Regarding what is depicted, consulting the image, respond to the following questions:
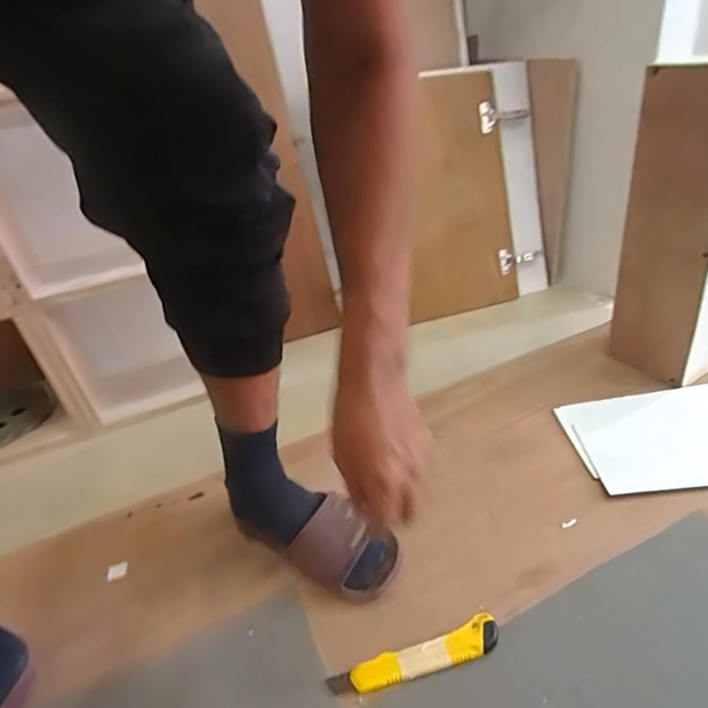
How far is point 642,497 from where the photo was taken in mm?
576

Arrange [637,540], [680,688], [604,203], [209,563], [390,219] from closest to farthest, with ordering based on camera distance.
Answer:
[390,219], [680,688], [637,540], [209,563], [604,203]

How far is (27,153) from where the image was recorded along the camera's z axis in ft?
3.158

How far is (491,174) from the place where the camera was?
129.6 centimetres

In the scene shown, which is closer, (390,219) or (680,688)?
(390,219)

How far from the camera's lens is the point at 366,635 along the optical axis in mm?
511

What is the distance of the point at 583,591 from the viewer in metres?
0.502

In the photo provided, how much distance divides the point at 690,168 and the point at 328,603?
2.327 feet

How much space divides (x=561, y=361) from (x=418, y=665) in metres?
0.829

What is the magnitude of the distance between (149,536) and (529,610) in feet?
1.597

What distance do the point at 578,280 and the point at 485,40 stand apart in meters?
0.677

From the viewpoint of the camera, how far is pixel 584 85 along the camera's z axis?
1155mm

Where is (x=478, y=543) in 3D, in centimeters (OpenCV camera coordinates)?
(15.3, 23.0, 59.1)

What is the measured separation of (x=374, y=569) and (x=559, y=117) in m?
1.164

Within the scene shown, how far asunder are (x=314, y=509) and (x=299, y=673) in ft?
0.570

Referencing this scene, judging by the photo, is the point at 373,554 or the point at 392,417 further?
the point at 373,554

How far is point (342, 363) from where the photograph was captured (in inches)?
15.93

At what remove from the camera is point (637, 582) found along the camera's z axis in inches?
19.42

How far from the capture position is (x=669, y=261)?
718 millimetres

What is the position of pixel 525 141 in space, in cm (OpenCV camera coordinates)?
(43.5, -52.4, 126.8)

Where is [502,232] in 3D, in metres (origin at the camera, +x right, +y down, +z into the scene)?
(0.395, -0.313, 1.319)

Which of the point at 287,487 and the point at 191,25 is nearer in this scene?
the point at 191,25

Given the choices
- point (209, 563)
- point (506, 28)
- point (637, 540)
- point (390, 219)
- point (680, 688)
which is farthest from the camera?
point (506, 28)
